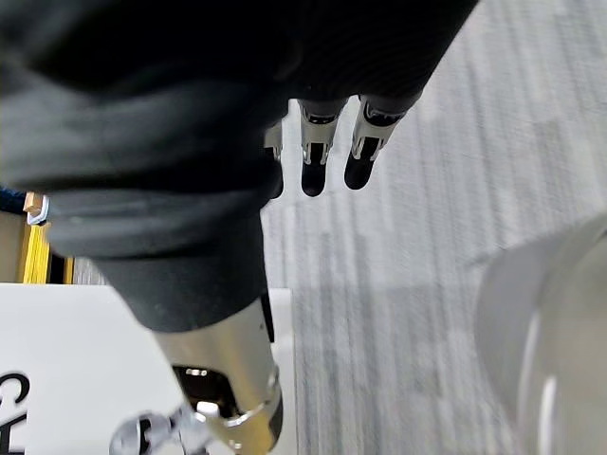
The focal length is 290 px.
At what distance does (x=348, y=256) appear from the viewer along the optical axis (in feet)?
2.205

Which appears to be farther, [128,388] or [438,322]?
[438,322]

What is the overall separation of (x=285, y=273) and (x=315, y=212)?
7.47 inches

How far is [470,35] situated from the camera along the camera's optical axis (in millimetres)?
549

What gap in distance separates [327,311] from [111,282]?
0.670 m

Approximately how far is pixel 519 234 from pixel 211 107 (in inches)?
22.82

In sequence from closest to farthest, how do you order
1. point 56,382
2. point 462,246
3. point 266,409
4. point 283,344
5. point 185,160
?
point 185,160
point 266,409
point 56,382
point 462,246
point 283,344

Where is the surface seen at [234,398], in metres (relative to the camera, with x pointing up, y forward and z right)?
(-0.040, 0.072, -0.015)

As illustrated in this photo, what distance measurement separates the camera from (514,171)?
0.490 metres

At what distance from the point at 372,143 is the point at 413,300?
0.512 m

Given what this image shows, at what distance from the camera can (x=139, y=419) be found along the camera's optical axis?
44.1 centimetres

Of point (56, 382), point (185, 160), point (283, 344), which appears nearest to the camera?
point (185, 160)

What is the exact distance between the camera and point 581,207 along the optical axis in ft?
1.401

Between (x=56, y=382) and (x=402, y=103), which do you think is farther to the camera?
(x=56, y=382)

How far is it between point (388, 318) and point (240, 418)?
57.6cm

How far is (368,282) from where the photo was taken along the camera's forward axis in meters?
0.635

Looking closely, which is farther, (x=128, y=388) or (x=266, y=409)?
(x=128, y=388)

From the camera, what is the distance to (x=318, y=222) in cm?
73.9

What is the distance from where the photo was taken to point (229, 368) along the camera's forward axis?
66 millimetres

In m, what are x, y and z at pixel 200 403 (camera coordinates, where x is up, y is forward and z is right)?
(-0.041, 0.071, -0.023)

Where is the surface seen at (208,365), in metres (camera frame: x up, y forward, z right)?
(-0.028, 0.064, -0.019)

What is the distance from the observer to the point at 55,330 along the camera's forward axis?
0.382 metres

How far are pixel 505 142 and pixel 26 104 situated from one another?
63.8cm
